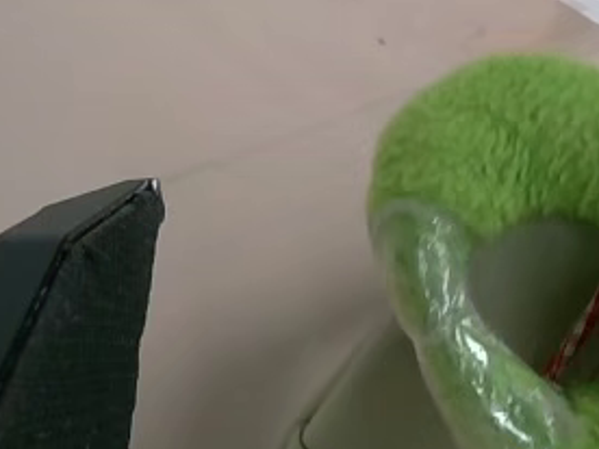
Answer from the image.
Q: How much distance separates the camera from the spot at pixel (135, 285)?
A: Roughly 97 millimetres.
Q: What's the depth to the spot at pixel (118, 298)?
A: 90 millimetres or so.
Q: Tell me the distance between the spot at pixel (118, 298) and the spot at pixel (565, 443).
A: ~69 millimetres
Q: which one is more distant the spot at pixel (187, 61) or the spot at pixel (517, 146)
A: It would be the spot at pixel (187, 61).
